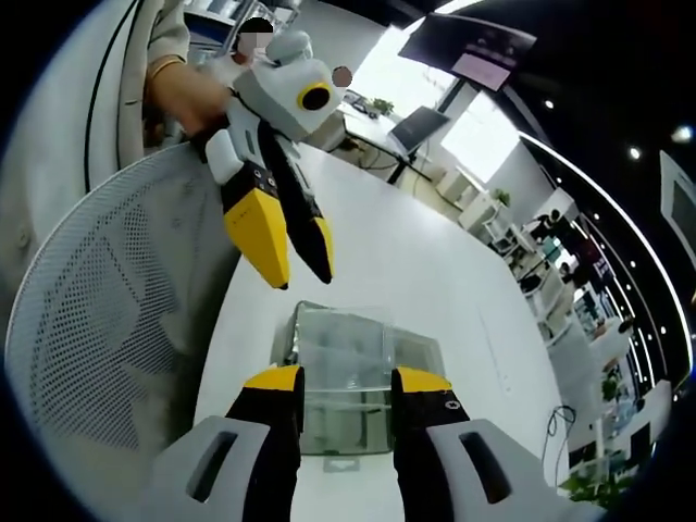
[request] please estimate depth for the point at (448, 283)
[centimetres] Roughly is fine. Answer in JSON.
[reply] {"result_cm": 55}
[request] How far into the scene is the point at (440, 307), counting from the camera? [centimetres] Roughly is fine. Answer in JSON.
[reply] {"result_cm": 46}
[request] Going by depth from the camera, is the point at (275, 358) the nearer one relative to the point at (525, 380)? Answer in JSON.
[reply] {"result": true}
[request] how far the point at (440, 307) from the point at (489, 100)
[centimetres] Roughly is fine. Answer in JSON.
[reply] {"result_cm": 555}
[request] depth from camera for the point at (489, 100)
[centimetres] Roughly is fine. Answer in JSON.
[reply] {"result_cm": 336}
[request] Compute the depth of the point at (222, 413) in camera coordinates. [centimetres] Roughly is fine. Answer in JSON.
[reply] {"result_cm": 16}
